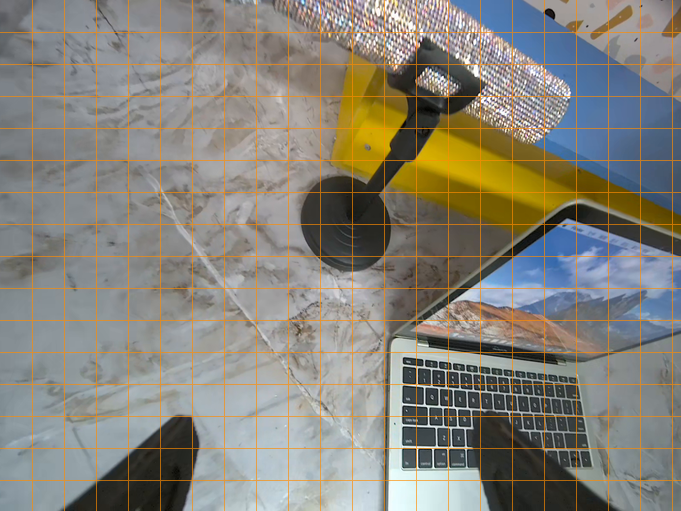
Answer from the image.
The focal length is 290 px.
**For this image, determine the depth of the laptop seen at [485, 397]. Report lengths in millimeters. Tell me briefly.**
Around 340 millimeters.

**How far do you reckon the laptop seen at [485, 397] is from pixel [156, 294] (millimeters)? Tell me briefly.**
Just about 372 millimeters.

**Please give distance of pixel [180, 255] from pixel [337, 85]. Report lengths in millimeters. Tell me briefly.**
Approximately 307 millimeters.

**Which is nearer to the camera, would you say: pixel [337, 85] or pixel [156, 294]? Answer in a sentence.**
The nearer one is pixel [156, 294].

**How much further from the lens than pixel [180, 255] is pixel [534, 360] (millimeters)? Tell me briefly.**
111 millimeters farther.

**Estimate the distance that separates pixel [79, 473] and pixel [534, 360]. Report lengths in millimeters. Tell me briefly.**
roughly 488 millimeters

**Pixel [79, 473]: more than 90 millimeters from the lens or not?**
Yes.

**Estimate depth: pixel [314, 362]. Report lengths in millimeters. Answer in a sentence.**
The depth is 285 millimeters.

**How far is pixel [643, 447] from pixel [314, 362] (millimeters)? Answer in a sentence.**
It comes to 504 millimeters.

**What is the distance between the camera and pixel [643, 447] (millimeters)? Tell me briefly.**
409 millimeters, roughly.

